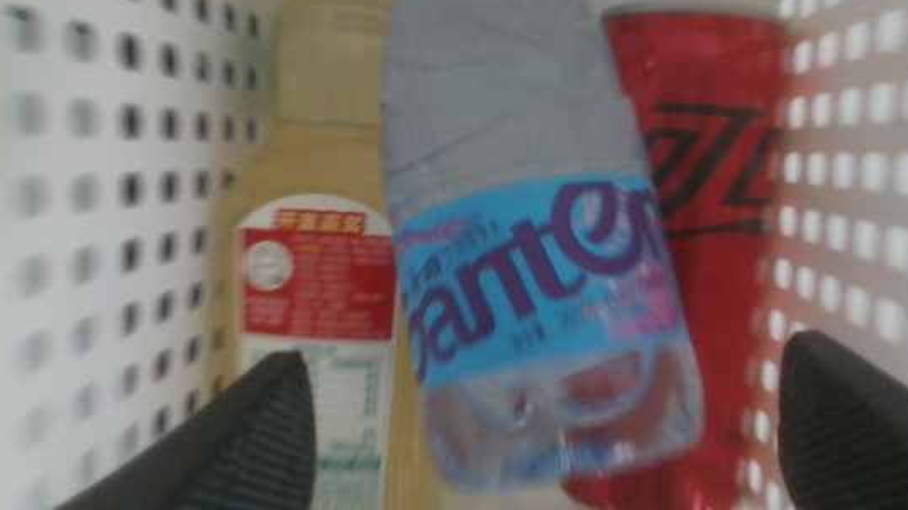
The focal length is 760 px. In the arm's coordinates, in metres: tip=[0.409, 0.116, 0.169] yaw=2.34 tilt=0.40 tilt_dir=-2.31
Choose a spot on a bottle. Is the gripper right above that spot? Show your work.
Bottle: at (554, 363)
Where the gripper would land: (558, 352)
Offset right in the image ≈ -0.001 m
Offset up in the image ≈ -0.002 m
Image right, in the arm's axes = (cos(yaw), sin(yaw)) = (cos(2.34), sin(2.34)) = (-0.696, 0.718)
Image up, in the arm's axes = (-sin(yaw), cos(yaw)) = (-0.718, -0.696)
Move = offset right × image right + offset up × image up = -0.001 × (-0.696, 0.718) + (-0.002) × (-0.718, -0.696) = (0.002, 0.001) m
New position = tip + move = (0.409, 0.116) + (0.002, 0.001) = (0.411, 0.117) m
Length of the move = √(0.002² + 0.001²) = 0.002 m
Lined up (within 0.02 m)? 0.002 < 0.02, so yes
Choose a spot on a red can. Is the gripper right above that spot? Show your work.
Red can: at (698, 58)
Where the gripper would land: (558, 352)
Offset right in the image ≈ 0.044 m
Offset up in the image ≈ 0.070 m
Image right, in the arm's axes = (cos(yaw), sin(yaw)) = (cos(2.34), sin(2.34)) = (-0.696, 0.718)
Image up, in the arm's axes = (-sin(yaw), cos(yaw)) = (-0.718, -0.696)
Move = offset right × image right + offset up × image up = 0.044 × (-0.696, 0.718) + 0.070 × (-0.718, -0.696) = (-0.081, -0.017) m
New position = tip + move = (0.409, 0.116) + (-0.081, -0.017) = (0.328, 0.099) m
Length of the move = √((-0.081)² + (-0.017)²) = 0.083 m
Lined up (within 0.02 m)? 0.083 ≥ 0.02, so no
